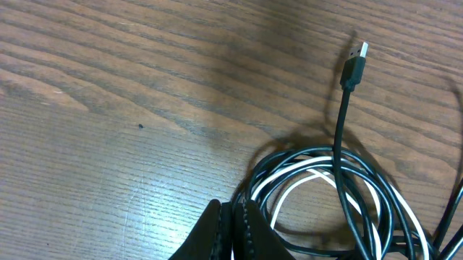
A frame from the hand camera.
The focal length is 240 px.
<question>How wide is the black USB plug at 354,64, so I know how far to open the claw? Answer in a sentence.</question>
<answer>Side to side, the width of the black USB plug at 354,64 is about 1.3 cm.</answer>
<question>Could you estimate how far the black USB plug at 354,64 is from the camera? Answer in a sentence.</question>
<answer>The black USB plug at 354,64 appears at a camera distance of 15.7 cm.</answer>
